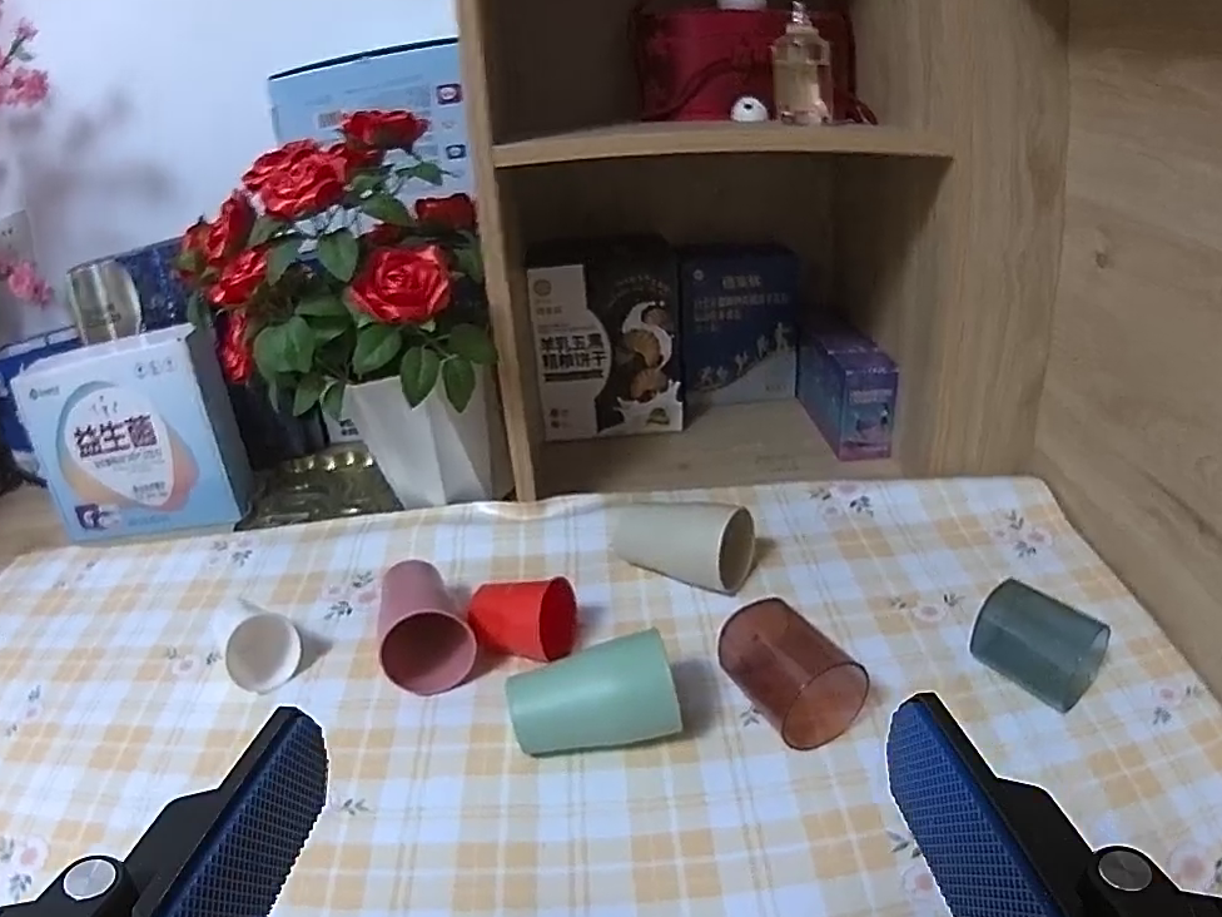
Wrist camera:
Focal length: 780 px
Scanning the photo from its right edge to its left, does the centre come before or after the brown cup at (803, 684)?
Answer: After
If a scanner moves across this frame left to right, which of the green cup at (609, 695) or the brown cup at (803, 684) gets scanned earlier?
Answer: The green cup
